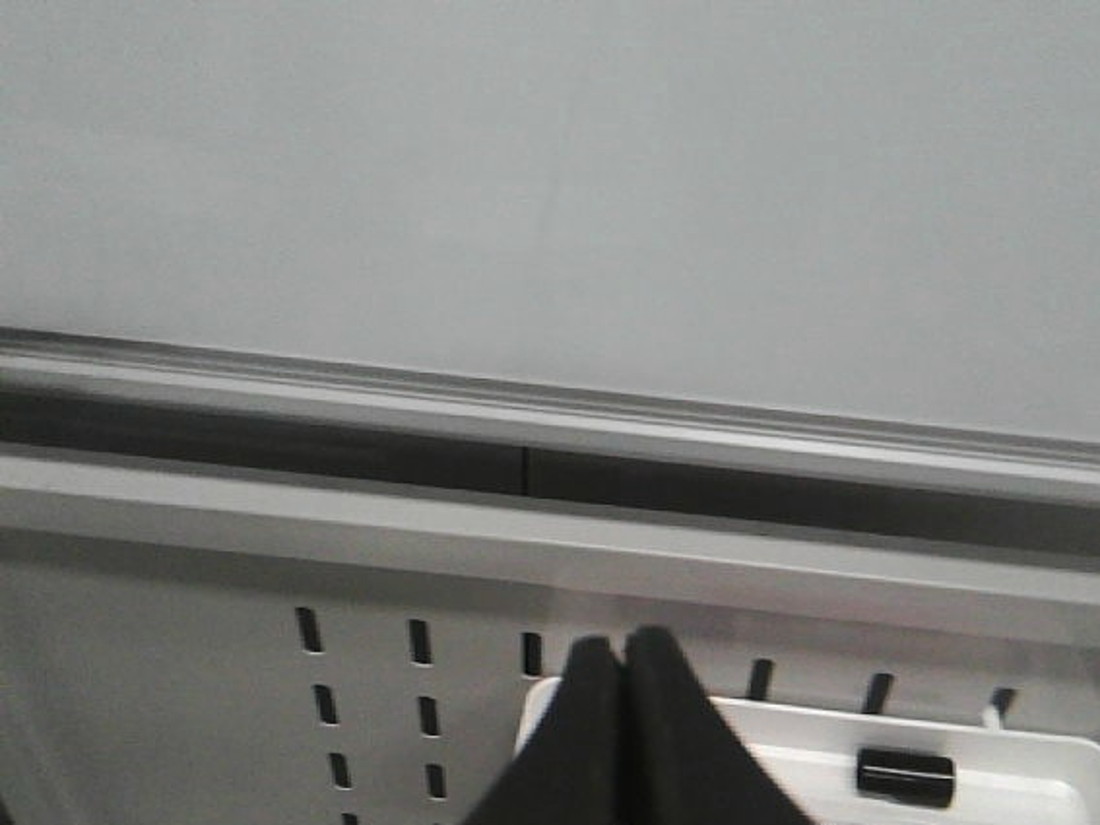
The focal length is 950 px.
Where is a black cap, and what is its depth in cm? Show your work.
Pixel: (912, 777)
Edges: (856, 768), (953, 784)
Size in pixels = √((953 - 856)² + (784 - 768)²) = 98 px
True size ≈ 3.2 cm
Distance = focal length · true size / size in pixels = 950 · 3.2 / 98 = 31.0 cm
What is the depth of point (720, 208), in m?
0.223
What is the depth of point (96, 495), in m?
0.293
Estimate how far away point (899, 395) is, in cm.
24.8
